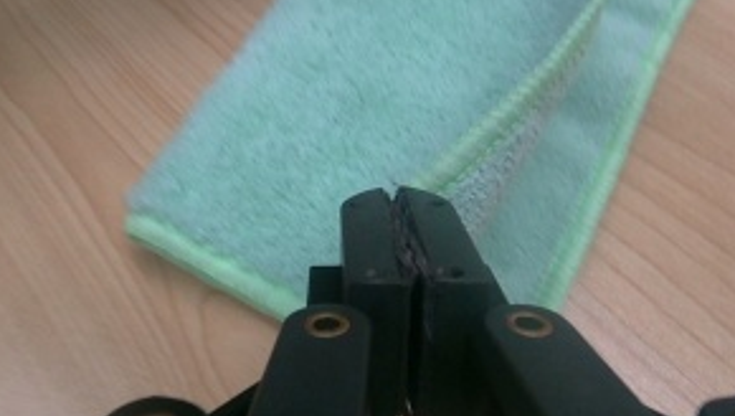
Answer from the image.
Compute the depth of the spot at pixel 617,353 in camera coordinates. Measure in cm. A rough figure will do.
14cm from the camera.
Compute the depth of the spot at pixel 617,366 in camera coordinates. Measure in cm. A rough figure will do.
14cm from the camera.
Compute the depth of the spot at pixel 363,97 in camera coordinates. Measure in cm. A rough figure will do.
18cm from the camera.
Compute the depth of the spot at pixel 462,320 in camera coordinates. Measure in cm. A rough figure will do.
8cm from the camera.
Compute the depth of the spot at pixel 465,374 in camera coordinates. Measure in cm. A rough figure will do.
8cm from the camera.
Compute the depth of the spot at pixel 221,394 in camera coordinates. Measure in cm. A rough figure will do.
14cm from the camera.
